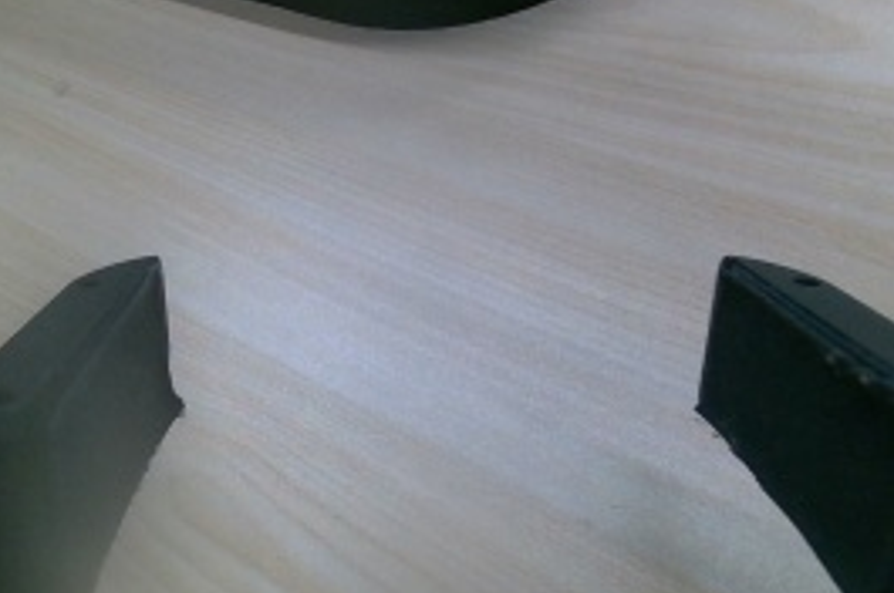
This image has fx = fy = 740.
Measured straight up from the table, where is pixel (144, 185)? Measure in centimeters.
About 0.0 cm
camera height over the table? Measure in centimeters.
About 15.2 cm
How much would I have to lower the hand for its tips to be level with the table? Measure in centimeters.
About 5.1 cm
